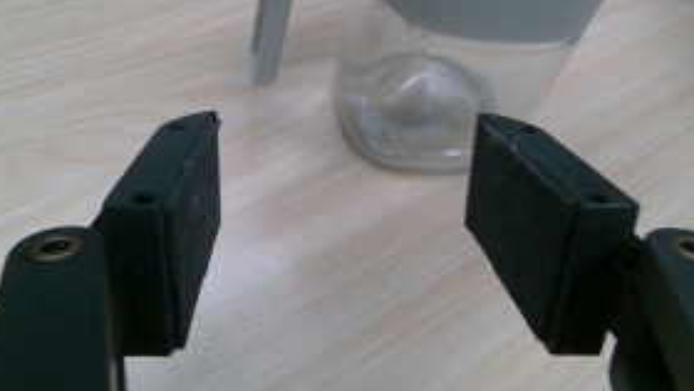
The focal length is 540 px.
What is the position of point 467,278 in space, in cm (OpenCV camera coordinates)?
(4.2, 2.9, 19.5)

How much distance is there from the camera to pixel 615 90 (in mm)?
279

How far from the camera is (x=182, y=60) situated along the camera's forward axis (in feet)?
0.770

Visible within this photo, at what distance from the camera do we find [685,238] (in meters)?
0.078

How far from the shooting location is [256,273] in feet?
0.593

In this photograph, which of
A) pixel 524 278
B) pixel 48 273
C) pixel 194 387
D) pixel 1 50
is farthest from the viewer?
pixel 1 50

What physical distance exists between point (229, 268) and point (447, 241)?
0.080 m

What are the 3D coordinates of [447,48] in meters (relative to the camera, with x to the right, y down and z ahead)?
(0.033, -0.049, 0.178)

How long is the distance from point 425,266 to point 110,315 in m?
0.143

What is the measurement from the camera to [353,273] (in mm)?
188

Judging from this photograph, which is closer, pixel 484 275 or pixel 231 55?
pixel 484 275

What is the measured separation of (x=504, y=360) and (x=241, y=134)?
12.6 centimetres

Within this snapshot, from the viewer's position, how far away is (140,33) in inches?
9.50

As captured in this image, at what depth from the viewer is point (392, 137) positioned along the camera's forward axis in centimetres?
21.7

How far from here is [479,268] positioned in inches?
7.82

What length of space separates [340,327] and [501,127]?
0.093 meters

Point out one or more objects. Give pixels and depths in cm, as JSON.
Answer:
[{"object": "jar", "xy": [462, 21], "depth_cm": 16.5}]

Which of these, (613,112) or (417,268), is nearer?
(417,268)
